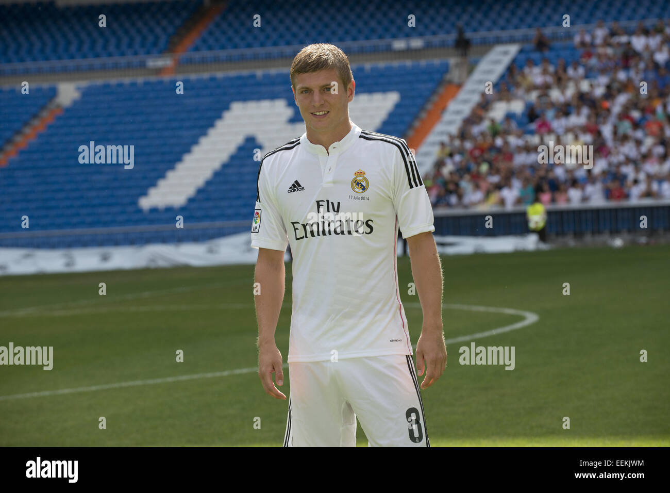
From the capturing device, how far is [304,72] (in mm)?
3635

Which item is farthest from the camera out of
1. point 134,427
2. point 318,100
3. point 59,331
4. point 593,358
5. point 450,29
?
point 450,29

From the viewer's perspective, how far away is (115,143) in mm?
30000

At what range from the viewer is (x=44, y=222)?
2878 centimetres

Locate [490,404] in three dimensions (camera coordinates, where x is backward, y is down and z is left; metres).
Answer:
(-7.54, 1.28, -1.26)

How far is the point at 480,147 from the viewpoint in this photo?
25672mm

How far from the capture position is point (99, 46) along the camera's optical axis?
1390 inches

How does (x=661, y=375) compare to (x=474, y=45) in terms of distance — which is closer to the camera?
(x=661, y=375)

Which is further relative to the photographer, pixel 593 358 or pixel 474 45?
pixel 474 45

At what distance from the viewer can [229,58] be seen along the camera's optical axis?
33000mm

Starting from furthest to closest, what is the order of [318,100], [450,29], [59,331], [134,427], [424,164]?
[450,29] → [424,164] → [59,331] → [134,427] → [318,100]

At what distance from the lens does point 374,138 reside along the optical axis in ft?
12.2

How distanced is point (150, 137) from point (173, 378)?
22494 millimetres

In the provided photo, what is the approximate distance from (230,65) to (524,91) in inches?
441

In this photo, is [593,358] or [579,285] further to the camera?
[579,285]

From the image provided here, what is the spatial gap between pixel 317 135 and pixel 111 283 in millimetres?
16306

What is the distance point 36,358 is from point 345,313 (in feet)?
26.5

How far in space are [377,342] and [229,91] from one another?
94.9ft

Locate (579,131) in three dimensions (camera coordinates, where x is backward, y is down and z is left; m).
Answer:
(-24.69, -3.04, -6.48)

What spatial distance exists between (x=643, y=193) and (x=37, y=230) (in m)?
17.8

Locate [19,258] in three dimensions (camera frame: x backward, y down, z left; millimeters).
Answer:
(-23812, 310, 8081)

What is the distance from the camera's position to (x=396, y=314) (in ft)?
12.2

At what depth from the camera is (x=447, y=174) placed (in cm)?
2514
